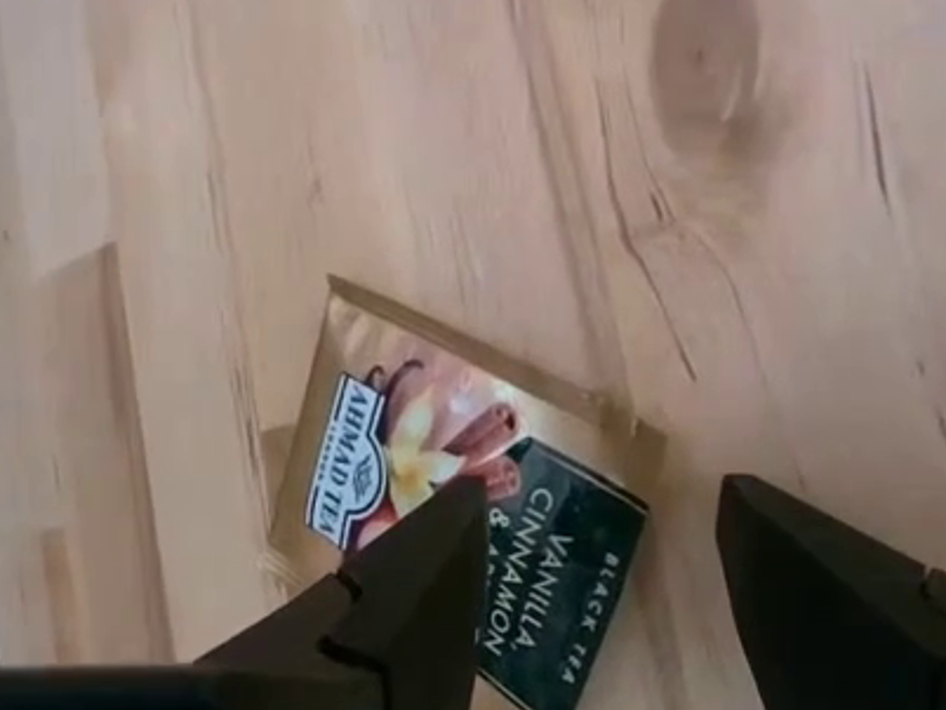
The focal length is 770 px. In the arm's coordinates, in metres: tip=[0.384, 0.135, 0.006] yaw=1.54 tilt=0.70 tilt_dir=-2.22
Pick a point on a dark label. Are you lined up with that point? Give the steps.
Dark label: pixel (558, 565)
Going straight down, the gripper lands at: (652, 498)
Gap right in the picture ≈ -0.015 m
Gap up in the picture ≈ -0.011 m
Picture right, in the arm's axes = (cos(yaw), sin(yaw)) = (cos(1.54), sin(1.54)) = (0.031, 1.000)
Picture up, in the arm's axes = (-sin(yaw), cos(yaw)) = (-1.000, 0.031)
Move = gap right × picture right + gap up × picture up = -0.015 × (0.031, 1.000) + (-0.011) × (-1.000, 0.031) = (0.011, -0.015) m
Target = tip + move = (0.384, 0.135) + (0.011, -0.015) = (0.395, 0.120) m
Length of the move = √(0.011² + (-0.015)²) = 0.019 m
Lined up (within 0.02 m)? 0.019 < 0.02, so yes
